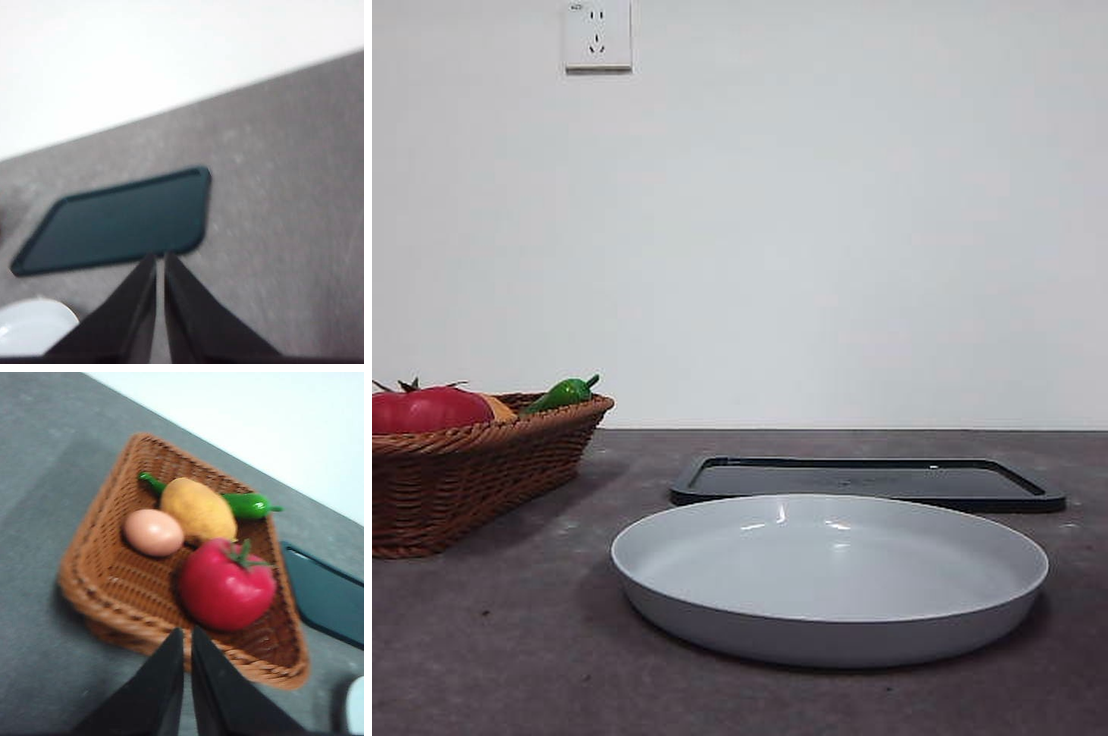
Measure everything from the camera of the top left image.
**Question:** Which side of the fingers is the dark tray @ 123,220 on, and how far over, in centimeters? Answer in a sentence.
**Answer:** The horizontal offset in the image from the tool tip to the dark tray @ 123,220 is 4.7 cm to the left.

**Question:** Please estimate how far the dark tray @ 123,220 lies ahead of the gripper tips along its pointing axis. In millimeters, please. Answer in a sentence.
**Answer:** For the fingertips to be even with the dark tray @ 123,220, the arm must advance 298 mm.

